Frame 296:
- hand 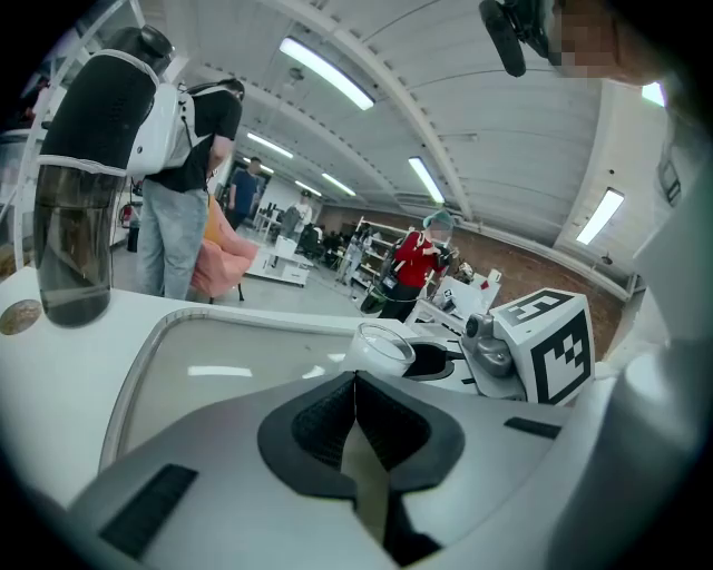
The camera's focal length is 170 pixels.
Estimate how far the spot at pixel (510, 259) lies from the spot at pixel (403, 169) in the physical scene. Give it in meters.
2.91

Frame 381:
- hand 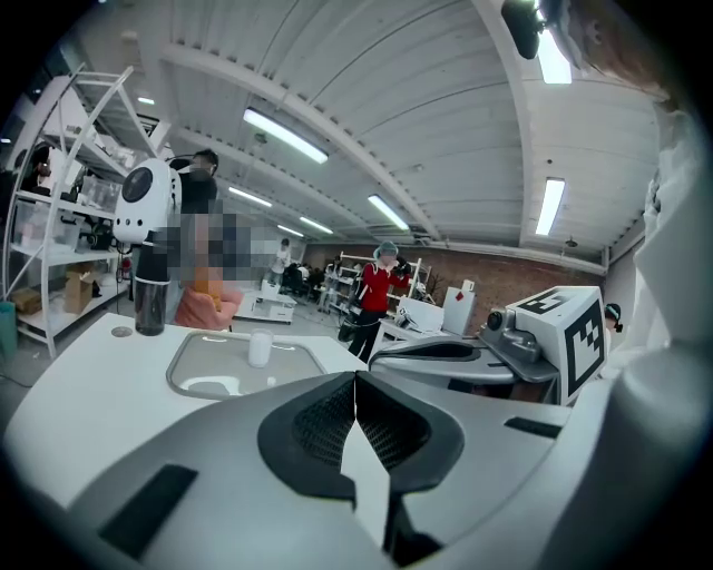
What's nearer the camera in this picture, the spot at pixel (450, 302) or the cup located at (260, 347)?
cup located at (260, 347)

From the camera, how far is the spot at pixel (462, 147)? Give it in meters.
1.47

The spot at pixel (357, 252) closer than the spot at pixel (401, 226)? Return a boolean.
False

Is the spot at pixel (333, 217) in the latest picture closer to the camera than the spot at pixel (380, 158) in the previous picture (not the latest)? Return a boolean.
False

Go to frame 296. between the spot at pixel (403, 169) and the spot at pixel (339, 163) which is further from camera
spot at pixel (339, 163)

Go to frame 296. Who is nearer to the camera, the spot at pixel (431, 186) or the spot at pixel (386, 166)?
spot at pixel (431, 186)

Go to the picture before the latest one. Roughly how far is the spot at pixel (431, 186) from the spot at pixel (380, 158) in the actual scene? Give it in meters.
1.31

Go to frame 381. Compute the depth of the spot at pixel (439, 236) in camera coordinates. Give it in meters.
3.84

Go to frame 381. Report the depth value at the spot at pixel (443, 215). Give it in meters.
3.11

